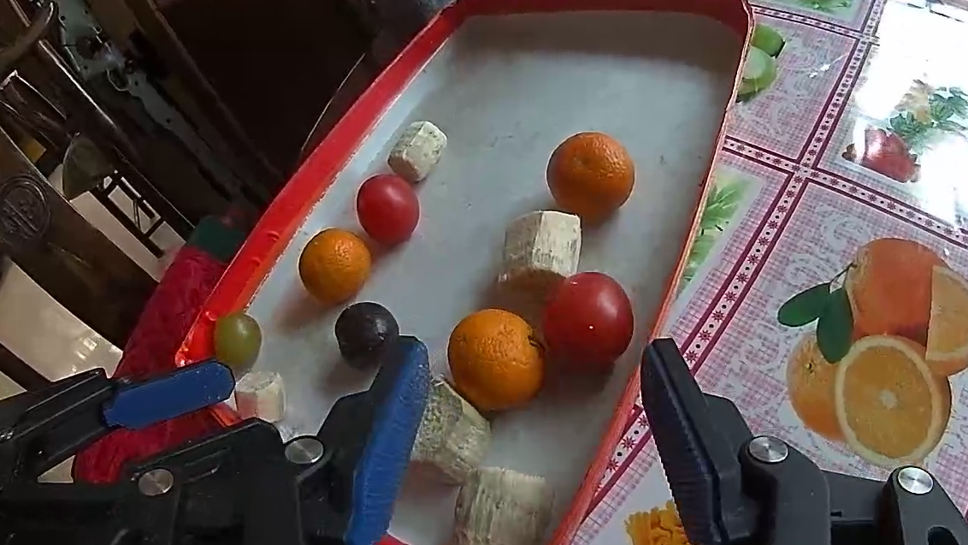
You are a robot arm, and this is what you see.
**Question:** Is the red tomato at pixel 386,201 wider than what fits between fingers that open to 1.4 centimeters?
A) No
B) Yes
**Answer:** B

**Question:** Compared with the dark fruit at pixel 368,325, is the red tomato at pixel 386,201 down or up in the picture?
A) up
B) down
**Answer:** A

